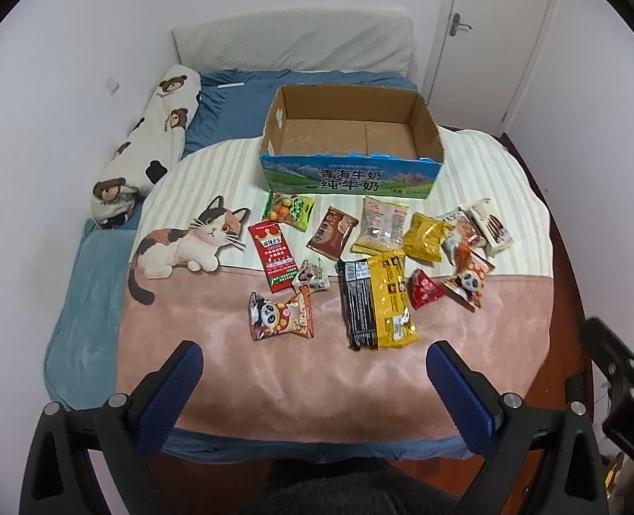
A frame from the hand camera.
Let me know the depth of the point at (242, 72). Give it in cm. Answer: 145.4 centimeters
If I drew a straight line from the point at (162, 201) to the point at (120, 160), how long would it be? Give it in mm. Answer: 484 millimeters
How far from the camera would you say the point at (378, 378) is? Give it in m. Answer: 0.550 meters
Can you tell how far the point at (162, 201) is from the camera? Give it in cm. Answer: 71.7 centimeters
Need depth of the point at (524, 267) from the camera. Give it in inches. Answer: 23.8 inches
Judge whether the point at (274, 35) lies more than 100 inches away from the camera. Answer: no
